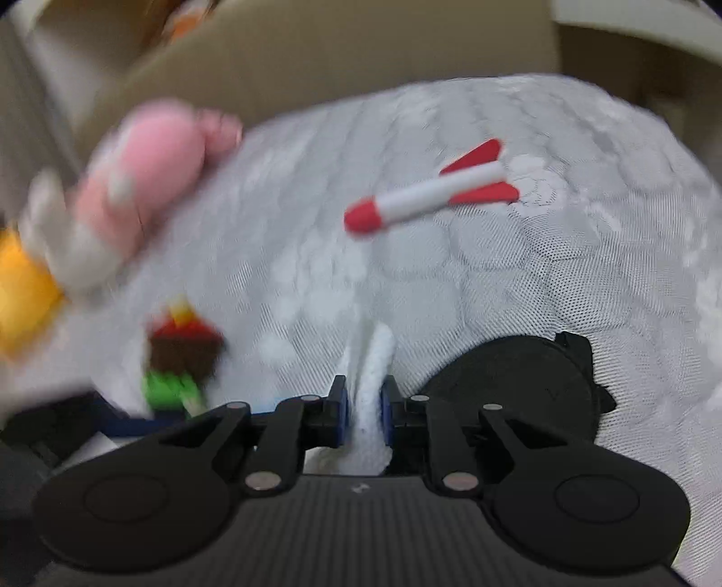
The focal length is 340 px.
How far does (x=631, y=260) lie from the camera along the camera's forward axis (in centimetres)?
22.4

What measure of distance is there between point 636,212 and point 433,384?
27.7 cm

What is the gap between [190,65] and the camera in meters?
0.599

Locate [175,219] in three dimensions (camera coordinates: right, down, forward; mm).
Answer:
(-348, -164, 535)

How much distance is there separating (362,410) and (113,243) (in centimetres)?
52.2

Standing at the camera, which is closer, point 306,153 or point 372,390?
point 372,390

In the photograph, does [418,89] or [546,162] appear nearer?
[546,162]

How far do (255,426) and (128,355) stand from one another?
15.26 inches

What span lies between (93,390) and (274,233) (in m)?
0.287

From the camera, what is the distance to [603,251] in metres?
0.240

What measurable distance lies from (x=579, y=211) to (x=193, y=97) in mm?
894

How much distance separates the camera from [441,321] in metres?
0.257

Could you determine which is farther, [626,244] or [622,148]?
[622,148]

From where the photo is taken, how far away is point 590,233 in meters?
0.255

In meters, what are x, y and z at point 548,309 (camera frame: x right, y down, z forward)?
(0.141, 0.000, 0.232)

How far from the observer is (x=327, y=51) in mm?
581

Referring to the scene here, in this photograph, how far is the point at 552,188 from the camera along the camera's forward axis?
11.84 inches

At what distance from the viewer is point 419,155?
0.414 metres

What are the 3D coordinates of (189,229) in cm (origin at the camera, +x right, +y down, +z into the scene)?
(-28.9, -13.1, 49.3)

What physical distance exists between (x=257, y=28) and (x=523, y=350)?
2.688 feet

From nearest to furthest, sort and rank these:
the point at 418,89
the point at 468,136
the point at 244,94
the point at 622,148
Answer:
the point at 622,148
the point at 468,136
the point at 418,89
the point at 244,94

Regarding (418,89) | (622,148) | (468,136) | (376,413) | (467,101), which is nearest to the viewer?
(376,413)

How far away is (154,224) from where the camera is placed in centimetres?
54.3
